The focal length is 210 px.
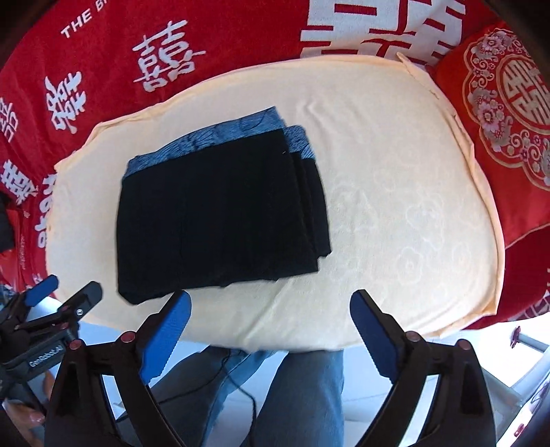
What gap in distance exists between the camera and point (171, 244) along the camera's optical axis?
22.0 cm

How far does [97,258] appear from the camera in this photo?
1.104 ft

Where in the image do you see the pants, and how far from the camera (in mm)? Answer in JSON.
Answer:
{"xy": [220, 220], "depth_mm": 210}

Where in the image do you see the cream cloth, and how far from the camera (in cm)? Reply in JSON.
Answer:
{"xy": [395, 223], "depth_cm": 24.8}

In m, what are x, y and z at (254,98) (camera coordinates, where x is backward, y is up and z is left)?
(-0.300, 0.228, 0.029)

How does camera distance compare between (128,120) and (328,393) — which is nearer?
(328,393)

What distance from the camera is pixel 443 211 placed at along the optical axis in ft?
0.79

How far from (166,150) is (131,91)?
10.98 inches

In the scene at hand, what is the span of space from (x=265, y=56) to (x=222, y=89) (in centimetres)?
10.3

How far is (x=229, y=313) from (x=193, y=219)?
14.3 cm

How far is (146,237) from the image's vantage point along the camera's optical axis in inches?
9.03

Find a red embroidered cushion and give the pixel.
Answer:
[498, 103]

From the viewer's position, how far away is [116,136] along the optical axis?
0.37 m

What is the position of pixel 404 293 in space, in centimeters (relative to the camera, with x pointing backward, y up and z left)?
(-23.8, -7.7, -17.7)

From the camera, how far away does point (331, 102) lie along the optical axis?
27.7 cm

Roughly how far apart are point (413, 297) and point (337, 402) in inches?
8.53

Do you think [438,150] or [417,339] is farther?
[438,150]

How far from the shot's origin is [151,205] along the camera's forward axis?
23.1 centimetres

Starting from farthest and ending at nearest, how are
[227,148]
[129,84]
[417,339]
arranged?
[129,84] → [227,148] → [417,339]

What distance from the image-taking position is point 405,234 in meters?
0.24
